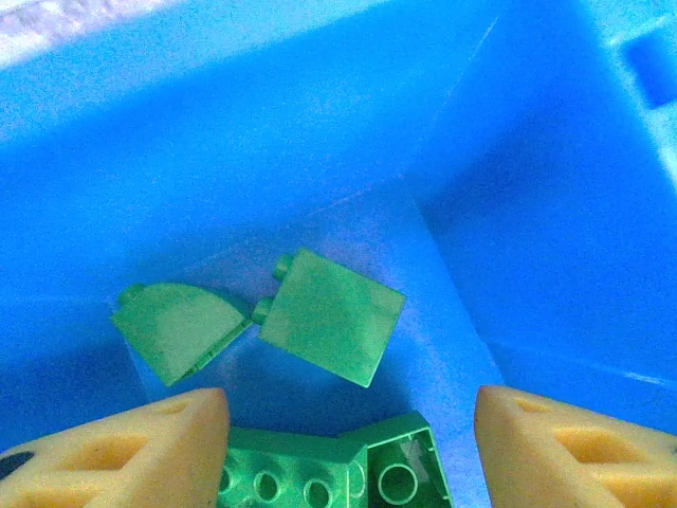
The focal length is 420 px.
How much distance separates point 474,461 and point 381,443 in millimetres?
47

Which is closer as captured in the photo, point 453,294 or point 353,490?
point 353,490

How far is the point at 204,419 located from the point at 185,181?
48 mm

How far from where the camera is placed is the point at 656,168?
0.063 m

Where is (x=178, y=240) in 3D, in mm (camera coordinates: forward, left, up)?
(119, 48, 4)

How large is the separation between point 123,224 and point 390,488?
0.365ft

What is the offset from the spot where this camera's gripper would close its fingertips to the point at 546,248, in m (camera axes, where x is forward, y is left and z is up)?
(0.004, -0.046, 0.037)

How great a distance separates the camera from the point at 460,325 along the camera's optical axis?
0.160 m

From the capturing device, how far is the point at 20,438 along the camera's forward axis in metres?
0.092

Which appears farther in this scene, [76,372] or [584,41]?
[76,372]

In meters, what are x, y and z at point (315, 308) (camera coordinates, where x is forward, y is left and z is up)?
(0.127, 0.009, -0.016)

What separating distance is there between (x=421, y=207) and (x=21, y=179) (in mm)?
125

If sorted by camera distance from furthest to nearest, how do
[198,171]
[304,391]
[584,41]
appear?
[304,391]
[198,171]
[584,41]

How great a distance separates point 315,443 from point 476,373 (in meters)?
0.069

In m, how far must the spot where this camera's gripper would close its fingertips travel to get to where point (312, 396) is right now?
0.064

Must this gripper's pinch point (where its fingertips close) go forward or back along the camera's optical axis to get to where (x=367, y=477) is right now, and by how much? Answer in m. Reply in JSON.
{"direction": "forward", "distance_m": 0.039}

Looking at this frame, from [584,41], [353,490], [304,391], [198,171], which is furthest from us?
[304,391]

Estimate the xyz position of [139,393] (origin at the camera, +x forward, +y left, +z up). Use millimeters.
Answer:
(142, 70, -48)

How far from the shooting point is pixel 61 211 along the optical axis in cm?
7.6

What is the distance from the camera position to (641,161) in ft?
0.213

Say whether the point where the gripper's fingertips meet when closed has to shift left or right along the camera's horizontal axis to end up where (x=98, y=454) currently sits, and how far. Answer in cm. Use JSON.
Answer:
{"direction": "left", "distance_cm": 4.4}

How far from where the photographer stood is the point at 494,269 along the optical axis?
0.126 m

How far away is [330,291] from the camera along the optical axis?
0.128 m

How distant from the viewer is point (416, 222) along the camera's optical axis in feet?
0.532

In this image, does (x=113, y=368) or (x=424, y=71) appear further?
(x=113, y=368)

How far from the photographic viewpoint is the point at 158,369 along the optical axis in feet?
0.412
